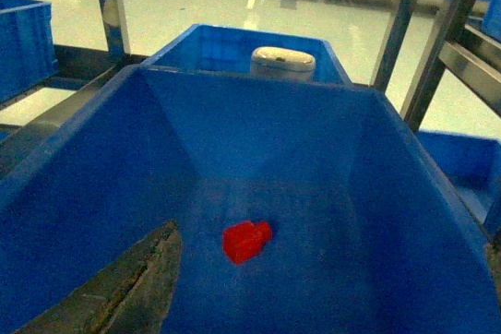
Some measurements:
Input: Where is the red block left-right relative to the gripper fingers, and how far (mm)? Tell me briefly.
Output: Roughly 79 mm to the left for the red block.
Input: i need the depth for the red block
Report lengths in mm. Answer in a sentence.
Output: That's 437 mm.
